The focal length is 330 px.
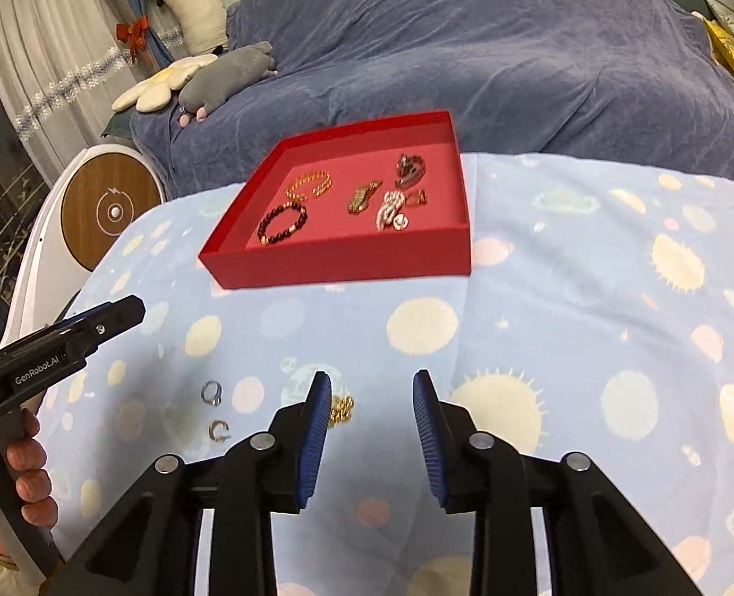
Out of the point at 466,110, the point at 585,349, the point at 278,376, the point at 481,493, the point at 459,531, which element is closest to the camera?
the point at 481,493

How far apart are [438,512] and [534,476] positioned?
110 mm

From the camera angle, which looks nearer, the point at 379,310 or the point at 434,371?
the point at 434,371

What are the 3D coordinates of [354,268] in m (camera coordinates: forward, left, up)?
(0.258, 0.010, 0.023)

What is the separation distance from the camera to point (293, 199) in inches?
14.95

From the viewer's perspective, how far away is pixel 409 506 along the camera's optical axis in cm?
15.5

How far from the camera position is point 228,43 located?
3.864ft

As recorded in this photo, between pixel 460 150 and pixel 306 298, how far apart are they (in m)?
0.646

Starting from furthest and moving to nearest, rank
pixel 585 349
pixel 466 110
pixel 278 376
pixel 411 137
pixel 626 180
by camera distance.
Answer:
1. pixel 466 110
2. pixel 411 137
3. pixel 626 180
4. pixel 278 376
5. pixel 585 349

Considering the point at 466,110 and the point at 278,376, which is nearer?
the point at 278,376

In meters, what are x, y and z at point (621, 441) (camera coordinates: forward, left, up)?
(0.137, -0.152, -0.087)

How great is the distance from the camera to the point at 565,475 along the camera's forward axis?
0.061m

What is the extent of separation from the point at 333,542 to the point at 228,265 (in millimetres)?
238

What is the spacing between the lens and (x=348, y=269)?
261 millimetres

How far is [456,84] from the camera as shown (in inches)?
25.28

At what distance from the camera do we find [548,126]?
61.4 centimetres

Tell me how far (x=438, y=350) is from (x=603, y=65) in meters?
0.940

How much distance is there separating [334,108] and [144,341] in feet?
2.437

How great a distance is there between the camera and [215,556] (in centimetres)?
4.1

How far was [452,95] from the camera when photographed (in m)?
0.659

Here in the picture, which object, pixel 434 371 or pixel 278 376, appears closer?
pixel 434 371

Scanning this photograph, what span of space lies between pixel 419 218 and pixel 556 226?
129mm

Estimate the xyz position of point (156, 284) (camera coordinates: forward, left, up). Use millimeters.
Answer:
(362, 274, 17)
